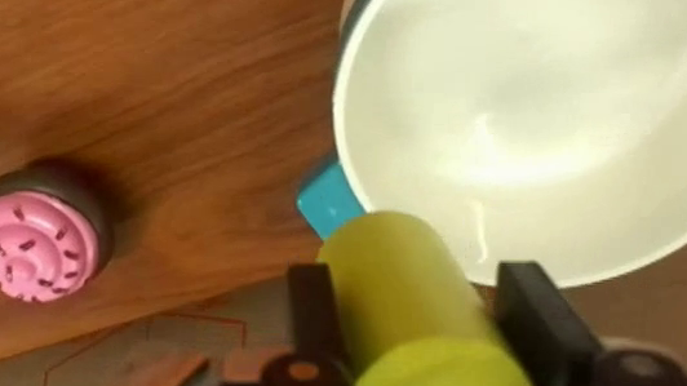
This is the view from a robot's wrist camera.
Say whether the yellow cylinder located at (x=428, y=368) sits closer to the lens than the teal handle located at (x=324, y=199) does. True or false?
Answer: True
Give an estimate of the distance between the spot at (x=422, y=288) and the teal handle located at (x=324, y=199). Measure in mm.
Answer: ~130 millimeters
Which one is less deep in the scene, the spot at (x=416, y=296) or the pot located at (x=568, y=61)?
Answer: The spot at (x=416, y=296)
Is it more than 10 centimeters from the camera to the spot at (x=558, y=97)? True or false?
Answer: True
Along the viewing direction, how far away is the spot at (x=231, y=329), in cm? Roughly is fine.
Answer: ~39 centimeters
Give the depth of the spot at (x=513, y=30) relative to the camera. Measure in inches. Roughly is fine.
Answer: ~13 inches
